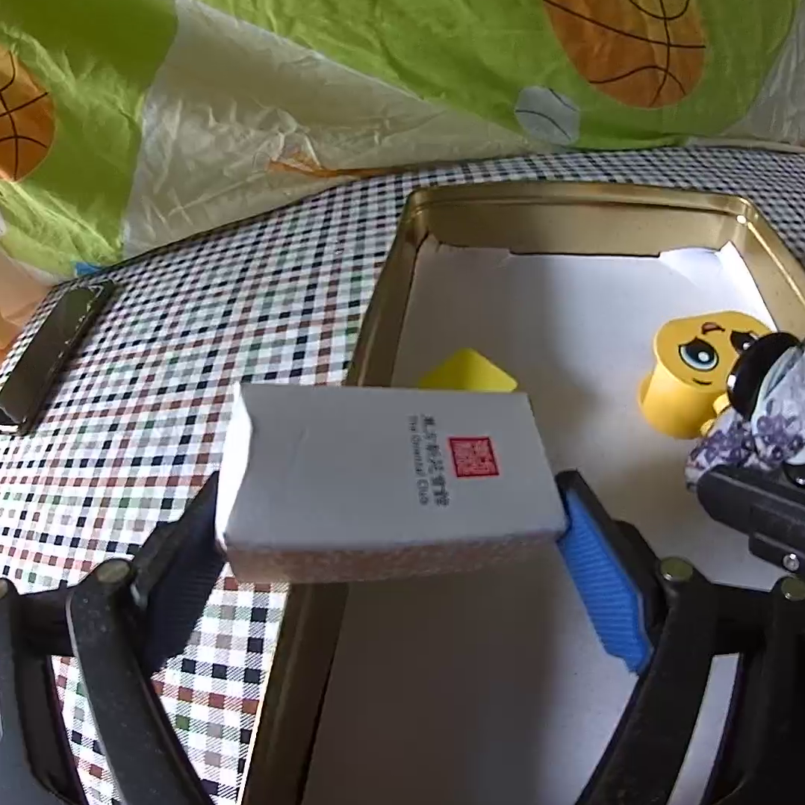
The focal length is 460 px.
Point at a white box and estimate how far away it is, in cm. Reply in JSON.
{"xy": [388, 473], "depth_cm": 9.6}
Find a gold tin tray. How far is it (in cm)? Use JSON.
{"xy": [556, 197], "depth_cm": 22.0}
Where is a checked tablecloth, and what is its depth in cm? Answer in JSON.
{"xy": [228, 309], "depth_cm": 27.8}
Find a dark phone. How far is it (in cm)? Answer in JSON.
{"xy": [56, 354], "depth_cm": 27.8}
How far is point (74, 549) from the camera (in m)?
0.170
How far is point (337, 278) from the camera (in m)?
0.277
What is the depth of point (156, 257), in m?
0.359
